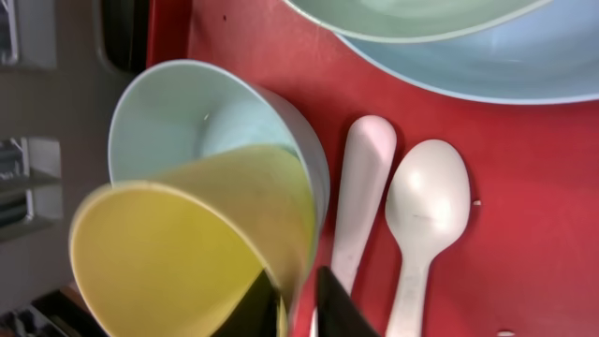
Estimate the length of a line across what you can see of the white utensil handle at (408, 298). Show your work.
True span ≈ 1.4 cm
Edge pixels: (395, 297), (424, 301)
Span in the image = √((424 - 395)² + (301 - 297)²) = 29 px
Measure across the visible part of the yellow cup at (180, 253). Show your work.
True span ≈ 8.5 cm
Edge pixels: (78, 283), (314, 216)
Span in the image = √((314 - 78)² + (283 - 216)²) = 245 px
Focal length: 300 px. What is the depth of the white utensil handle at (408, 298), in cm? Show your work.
Depth = focal length × true span / span in the image = 300 × 1.4 / 29 = 14.5 cm
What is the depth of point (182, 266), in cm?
13.0
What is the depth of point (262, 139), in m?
0.163
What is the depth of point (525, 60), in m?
0.104
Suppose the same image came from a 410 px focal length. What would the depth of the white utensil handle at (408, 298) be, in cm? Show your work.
Depth = focal length × true span / span in the image = 410 × 1.4 / 29 = 19.8 cm
